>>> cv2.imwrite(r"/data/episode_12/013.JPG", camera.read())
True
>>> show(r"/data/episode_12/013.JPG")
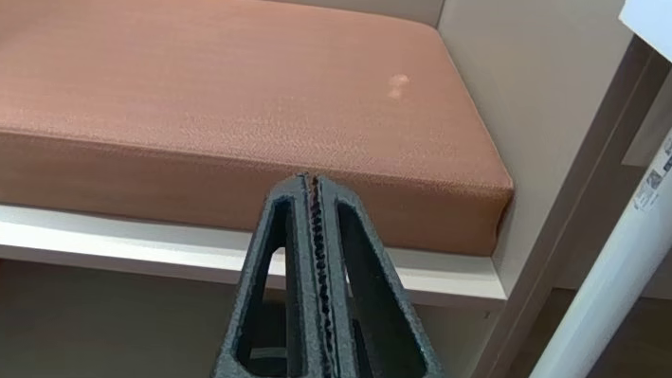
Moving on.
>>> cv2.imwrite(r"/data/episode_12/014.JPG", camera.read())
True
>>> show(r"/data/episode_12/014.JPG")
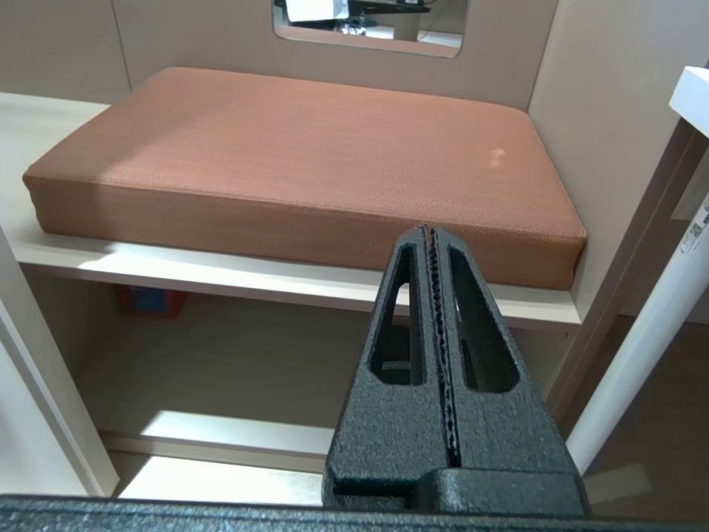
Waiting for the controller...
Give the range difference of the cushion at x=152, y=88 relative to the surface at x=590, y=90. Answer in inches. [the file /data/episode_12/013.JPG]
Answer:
Compared with the surface at x=590, y=90, the cushion at x=152, y=88 is farther from the lens by 4.5 inches.
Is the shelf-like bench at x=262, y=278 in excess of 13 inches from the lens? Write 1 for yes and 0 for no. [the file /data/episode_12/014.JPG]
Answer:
1
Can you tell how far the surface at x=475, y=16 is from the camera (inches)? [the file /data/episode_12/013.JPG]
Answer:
From where the picture was taken, the surface at x=475, y=16 is about 30.3 inches away.
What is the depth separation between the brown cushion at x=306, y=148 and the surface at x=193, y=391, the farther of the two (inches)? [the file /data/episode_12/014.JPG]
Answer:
The depth of the surface at x=193, y=391 exceeds that of the brown cushion at x=306, y=148 by 7.6 inches.
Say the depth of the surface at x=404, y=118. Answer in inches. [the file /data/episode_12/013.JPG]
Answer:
The surface at x=404, y=118 has a depth from the camera of 25.2 inches.
